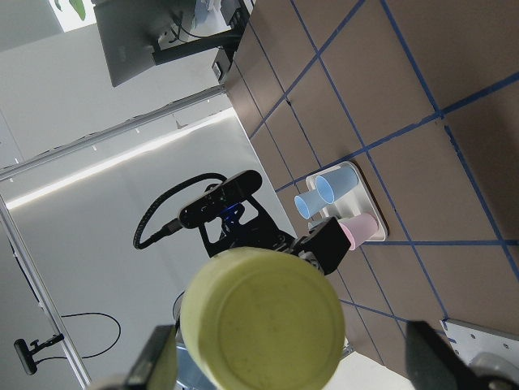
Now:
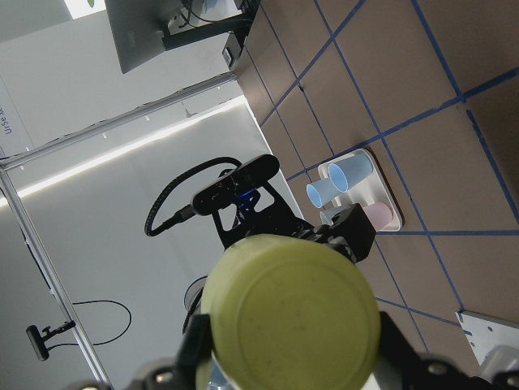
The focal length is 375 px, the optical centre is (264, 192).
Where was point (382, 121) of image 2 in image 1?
[366, 135]
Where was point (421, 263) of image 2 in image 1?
[406, 273]
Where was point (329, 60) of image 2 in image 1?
[315, 76]
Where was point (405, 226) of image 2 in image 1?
[390, 236]
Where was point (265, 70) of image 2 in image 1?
[254, 84]
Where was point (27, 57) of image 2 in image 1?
[18, 69]
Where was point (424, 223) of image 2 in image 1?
[408, 233]
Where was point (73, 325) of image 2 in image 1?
[61, 338]
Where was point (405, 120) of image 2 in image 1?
[388, 134]
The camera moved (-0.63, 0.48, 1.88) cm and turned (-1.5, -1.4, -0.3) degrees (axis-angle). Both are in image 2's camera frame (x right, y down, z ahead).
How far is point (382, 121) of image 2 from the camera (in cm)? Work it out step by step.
Match in image 1: (366, 135)
Lens distortion: small
Without the rotation = (366, 135) rotated by (1.5, 1.4, 0.3) degrees = (377, 125)
Shift in x = 377 − 382 = -5 px, too small to triangulate
Depth ≈ 80.1 cm
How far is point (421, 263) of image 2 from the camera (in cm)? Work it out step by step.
Match in image 1: (406, 273)
Lens distortion: small
Without the rotation = (406, 273) rotated by (1.5, 1.4, 0.3) degrees = (415, 264)
Shift in x = 415 − 421 = -6 px, too small to triangulate
Depth ≈ 91.3 cm
